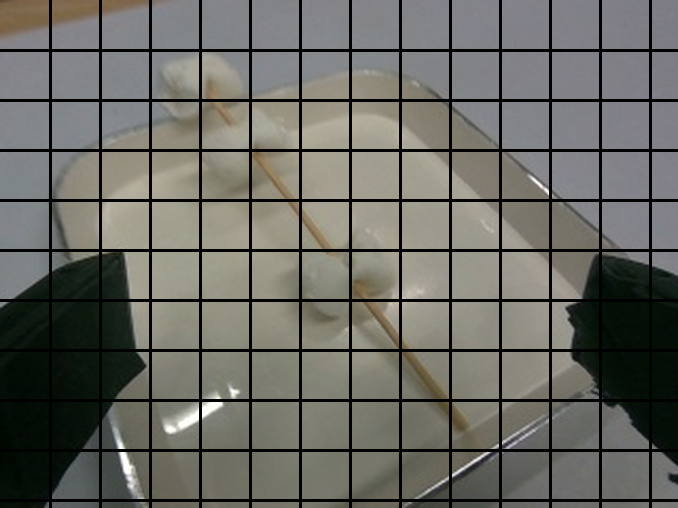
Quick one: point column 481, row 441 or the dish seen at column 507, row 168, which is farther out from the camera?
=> the dish seen at column 507, row 168
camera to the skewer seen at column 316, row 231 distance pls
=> 0.161 m
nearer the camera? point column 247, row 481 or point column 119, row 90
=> point column 247, row 481
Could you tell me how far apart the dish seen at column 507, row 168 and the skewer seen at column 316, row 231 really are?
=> 0.073 m
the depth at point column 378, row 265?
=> 0.146 m
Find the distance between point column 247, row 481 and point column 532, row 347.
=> 0.091 m
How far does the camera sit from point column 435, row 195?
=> 0.181 m
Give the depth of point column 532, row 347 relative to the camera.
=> 0.143 m
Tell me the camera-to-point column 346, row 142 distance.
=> 0.196 m
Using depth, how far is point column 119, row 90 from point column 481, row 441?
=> 0.211 m
